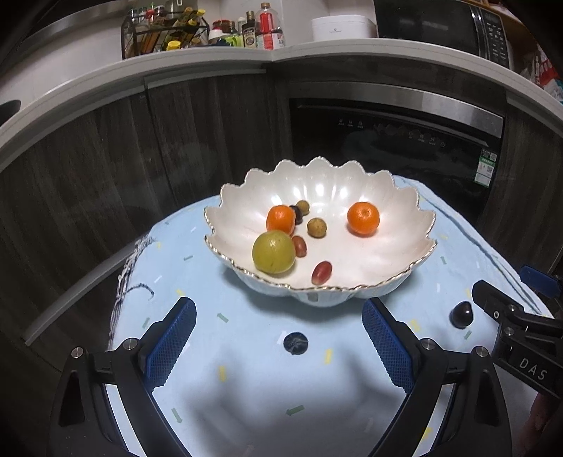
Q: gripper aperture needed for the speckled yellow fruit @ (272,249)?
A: 0.05 m
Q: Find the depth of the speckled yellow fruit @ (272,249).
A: 0.22 m
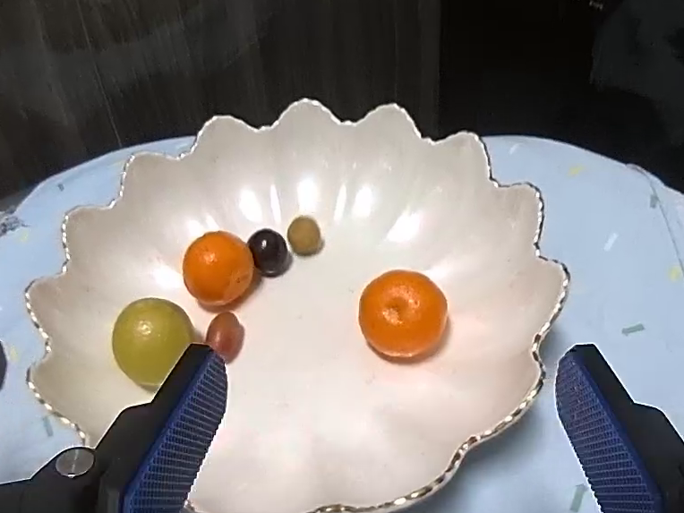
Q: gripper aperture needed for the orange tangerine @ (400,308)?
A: 0.05 m
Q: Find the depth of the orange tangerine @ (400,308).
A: 0.28 m
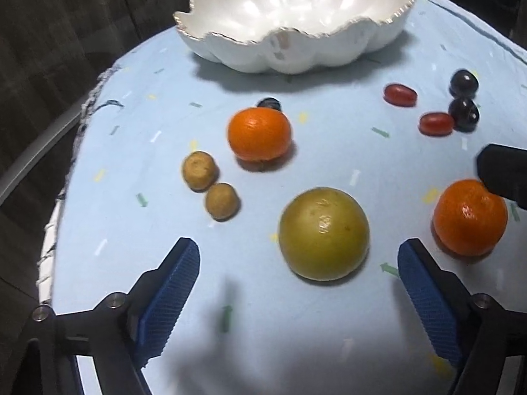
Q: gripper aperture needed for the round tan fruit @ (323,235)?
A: 0.04 m
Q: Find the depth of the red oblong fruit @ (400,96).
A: 0.24 m
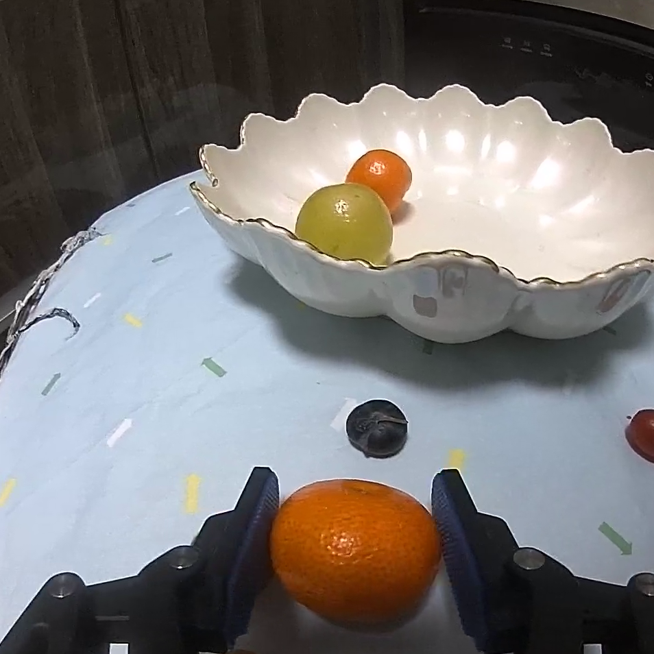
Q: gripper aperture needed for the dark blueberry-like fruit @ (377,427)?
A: 0.02 m
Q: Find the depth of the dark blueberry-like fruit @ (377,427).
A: 0.15 m
